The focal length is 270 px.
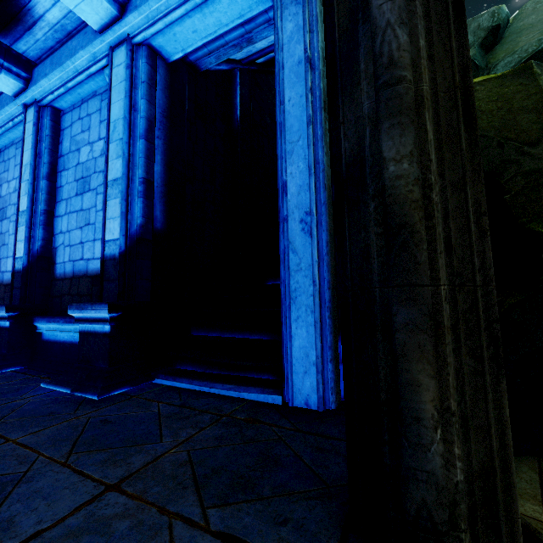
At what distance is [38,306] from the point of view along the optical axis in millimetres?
5523

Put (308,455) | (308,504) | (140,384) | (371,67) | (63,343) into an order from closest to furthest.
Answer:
(371,67) < (308,504) < (308,455) < (140,384) < (63,343)

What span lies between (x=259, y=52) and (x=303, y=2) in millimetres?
3748

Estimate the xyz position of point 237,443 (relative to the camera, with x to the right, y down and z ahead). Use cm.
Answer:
(-28, 144, 228)

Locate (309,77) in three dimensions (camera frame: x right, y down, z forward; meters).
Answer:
(0.46, -2.36, 3.30)

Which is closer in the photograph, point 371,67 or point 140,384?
point 371,67

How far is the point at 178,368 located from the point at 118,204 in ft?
9.14

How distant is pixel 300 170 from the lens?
3.25 m

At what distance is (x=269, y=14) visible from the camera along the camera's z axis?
4465mm

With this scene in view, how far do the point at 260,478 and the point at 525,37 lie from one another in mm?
15761

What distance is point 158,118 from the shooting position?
4.66m

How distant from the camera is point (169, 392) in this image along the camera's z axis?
3.61 meters

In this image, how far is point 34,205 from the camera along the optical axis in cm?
571

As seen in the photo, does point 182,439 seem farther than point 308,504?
Yes

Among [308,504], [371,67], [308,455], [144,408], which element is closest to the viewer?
[371,67]

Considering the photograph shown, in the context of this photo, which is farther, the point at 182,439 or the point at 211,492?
the point at 182,439

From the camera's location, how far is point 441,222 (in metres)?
1.23

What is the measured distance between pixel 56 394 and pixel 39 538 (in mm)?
2825

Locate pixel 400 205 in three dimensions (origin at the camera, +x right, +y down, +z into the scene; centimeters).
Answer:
(57, -29, 121)

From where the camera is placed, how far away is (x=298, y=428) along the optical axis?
2.53 m

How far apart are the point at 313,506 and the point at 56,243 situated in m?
6.69

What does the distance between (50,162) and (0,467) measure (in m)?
6.14

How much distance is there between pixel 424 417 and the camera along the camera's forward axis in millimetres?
1109
